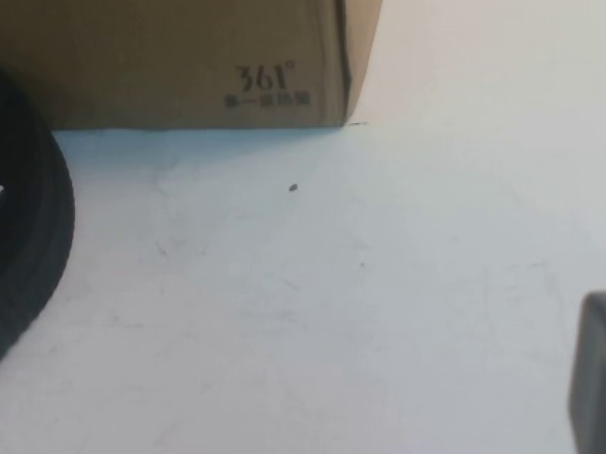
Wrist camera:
The spot at pixel (550, 54) lies at roughly 39.4 cm from the camera.
The distance from the camera to the spot at pixel (292, 57) is 36.3 cm.
The direct distance between the spot at pixel (550, 54) and the spot at pixel (132, 246) works out to 21.1 cm.
The photo places the spot at pixel (140, 219) at a depth of 33.9 cm.
The range from the camera to the spot at pixel (238, 95) is 38.2 cm.
Looking through the camera, the spot at pixel (521, 202) is about 32.4 cm away.
Of the spot at pixel (132, 246) and the spot at pixel (340, 362), the more distant from the viewpoint is the spot at pixel (132, 246).
The straight-line distance between the spot at pixel (140, 219) and the spot at pixel (340, 362) is 10.7 cm.
